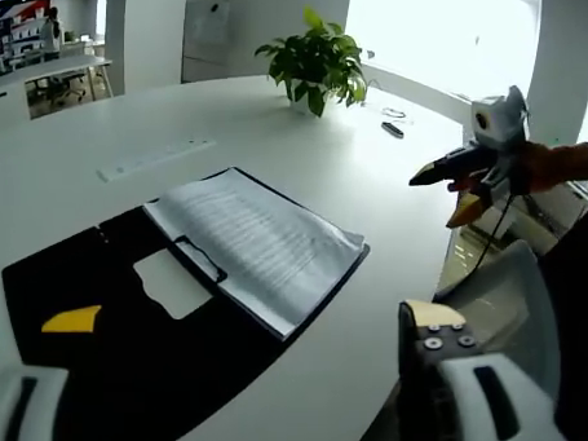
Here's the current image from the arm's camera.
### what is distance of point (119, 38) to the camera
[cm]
181.1 centimetres

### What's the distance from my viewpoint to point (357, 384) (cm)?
25.9 centimetres

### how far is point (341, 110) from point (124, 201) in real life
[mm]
937 millimetres

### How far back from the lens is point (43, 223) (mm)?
309 millimetres

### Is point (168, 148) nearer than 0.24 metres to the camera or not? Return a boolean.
False

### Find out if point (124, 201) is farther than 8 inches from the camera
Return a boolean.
True

